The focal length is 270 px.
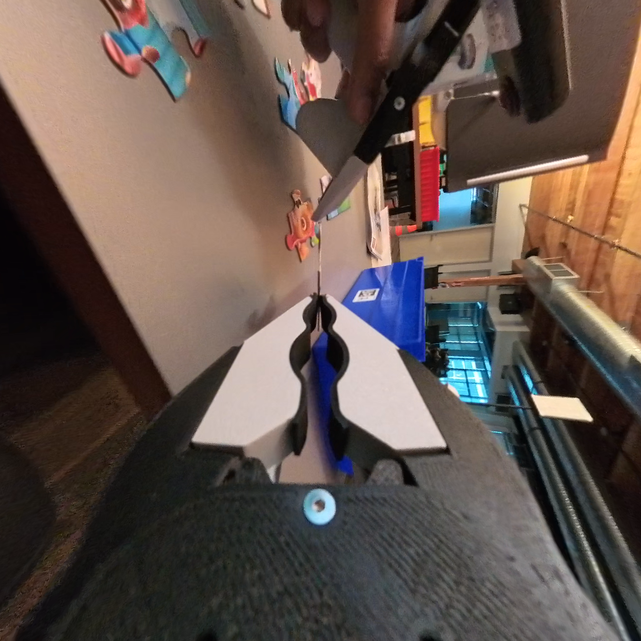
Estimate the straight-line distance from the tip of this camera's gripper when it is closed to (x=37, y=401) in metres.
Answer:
0.85

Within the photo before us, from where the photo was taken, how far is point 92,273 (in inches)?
3.93

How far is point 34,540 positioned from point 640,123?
6.20 metres

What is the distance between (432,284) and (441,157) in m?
3.14

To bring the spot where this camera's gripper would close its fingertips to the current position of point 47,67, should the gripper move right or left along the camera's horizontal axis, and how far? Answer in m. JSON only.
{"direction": "left", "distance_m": 0.085}

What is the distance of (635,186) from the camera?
11.026 ft

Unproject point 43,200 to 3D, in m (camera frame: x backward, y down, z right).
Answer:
(-0.090, -0.040, -0.093)

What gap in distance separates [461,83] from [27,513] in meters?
0.60

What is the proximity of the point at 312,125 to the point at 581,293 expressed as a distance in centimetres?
533.4

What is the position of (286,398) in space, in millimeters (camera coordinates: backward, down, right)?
(-76, 22, -10)

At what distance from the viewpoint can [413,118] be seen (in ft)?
4.81

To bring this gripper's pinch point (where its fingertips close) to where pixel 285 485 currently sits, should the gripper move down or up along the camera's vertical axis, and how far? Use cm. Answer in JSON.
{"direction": "down", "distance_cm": 4.7}

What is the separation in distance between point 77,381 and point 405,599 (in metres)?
0.94

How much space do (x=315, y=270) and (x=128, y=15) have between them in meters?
0.20

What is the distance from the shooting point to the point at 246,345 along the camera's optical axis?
0.315 feet

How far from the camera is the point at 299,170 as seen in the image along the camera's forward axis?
249mm

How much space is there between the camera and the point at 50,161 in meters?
0.08

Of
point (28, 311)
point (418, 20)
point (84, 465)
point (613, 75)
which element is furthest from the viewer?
point (84, 465)

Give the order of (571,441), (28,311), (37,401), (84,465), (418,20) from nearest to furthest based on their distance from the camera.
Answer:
1. (28,311)
2. (418,20)
3. (37,401)
4. (84,465)
5. (571,441)

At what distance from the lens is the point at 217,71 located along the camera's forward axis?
15.3 cm

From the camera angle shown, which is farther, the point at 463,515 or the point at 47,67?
the point at 47,67

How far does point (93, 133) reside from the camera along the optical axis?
9.5cm

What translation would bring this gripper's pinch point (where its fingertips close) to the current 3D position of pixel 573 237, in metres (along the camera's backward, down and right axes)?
(-4.679, -1.476, 4.538)

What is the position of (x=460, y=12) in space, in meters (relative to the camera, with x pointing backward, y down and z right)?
(-0.139, -0.159, 0.072)

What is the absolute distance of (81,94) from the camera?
92 mm

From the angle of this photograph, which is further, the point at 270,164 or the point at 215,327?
the point at 270,164

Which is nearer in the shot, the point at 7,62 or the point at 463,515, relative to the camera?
the point at 463,515
